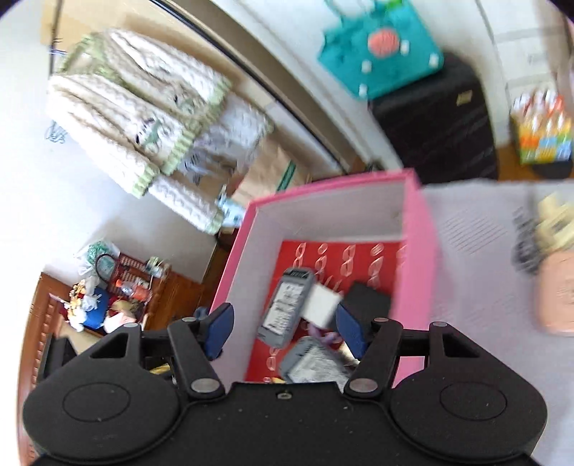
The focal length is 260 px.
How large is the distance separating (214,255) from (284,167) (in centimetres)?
82.8

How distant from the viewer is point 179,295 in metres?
1.17

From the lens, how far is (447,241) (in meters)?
0.25

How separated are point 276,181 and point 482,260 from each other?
1006 mm

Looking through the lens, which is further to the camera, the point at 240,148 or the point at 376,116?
the point at 240,148

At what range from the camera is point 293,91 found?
3.460ft

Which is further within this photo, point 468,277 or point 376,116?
point 376,116

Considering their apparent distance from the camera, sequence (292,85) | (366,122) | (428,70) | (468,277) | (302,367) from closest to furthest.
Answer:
(468,277)
(302,367)
(428,70)
(366,122)
(292,85)

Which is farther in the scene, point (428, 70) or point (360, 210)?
point (428, 70)

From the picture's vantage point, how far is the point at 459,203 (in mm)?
254

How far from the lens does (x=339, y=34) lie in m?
0.49

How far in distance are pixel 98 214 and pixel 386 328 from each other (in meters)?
1.52

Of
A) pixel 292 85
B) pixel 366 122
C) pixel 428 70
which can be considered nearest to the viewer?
pixel 428 70

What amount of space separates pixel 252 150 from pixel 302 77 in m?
0.41

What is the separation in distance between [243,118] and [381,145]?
2.015ft

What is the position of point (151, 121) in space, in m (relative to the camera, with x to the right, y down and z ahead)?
(-0.462, -0.447, 0.763)

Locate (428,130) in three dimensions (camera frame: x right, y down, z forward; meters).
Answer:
(0.416, -0.352, 0.641)

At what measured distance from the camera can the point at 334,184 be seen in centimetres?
25.4

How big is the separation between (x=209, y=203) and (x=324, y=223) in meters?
0.81

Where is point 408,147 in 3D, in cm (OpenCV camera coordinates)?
(38.0, -31.8, 72.0)

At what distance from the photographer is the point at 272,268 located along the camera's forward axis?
0.36 m

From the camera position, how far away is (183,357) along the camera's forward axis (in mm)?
69

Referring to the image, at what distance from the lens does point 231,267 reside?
0.32m
